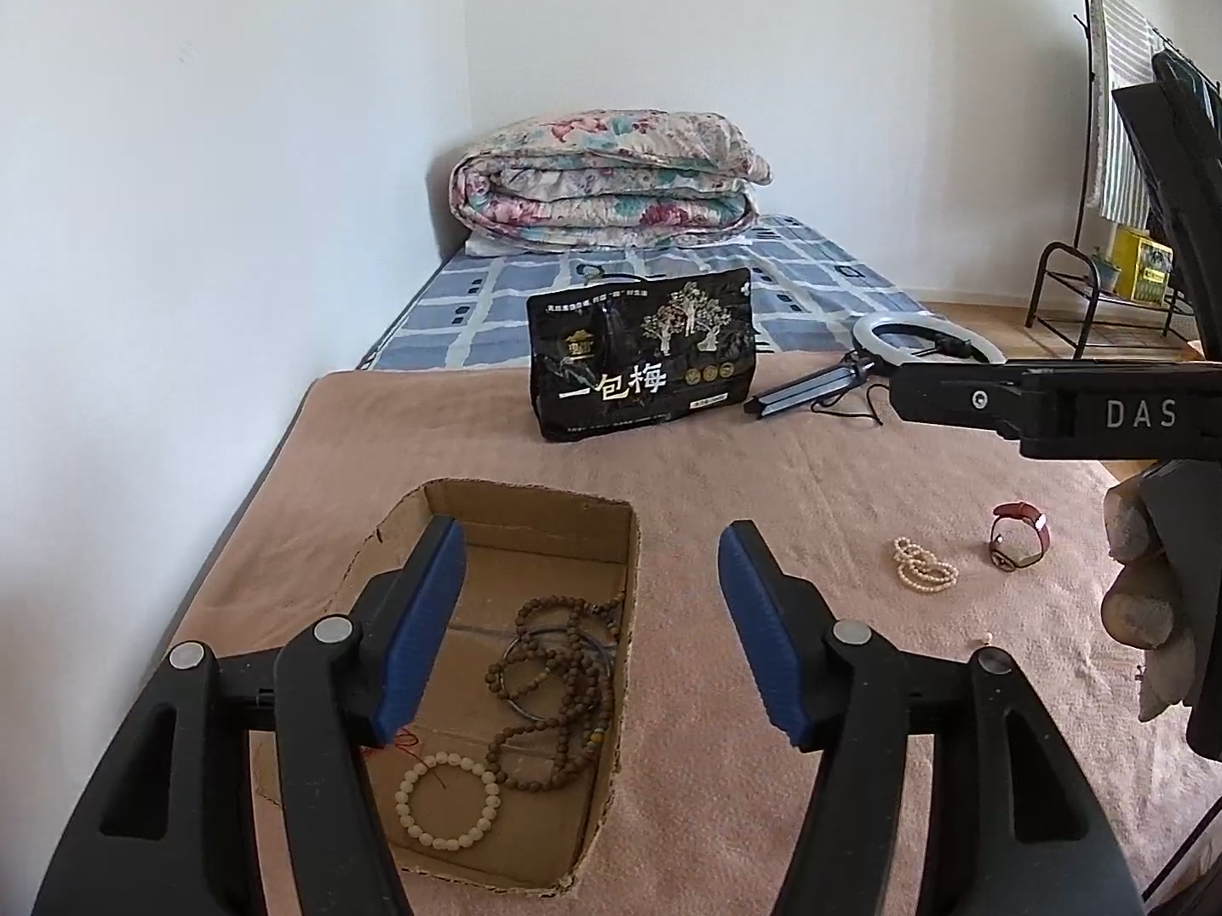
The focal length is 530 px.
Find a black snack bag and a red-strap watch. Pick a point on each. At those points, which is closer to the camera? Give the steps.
Black snack bag: at (626, 354), depth ≈ 51.0 cm
Red-strap watch: at (1013, 512), depth ≈ 31.6 cm
Comparison: 31.6 < 51.0
Answer: red-strap watch
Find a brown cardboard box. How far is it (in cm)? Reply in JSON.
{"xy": [536, 542], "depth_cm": 38.0}
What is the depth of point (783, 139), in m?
1.472
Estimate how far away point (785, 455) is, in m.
0.483
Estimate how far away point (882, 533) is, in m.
0.380
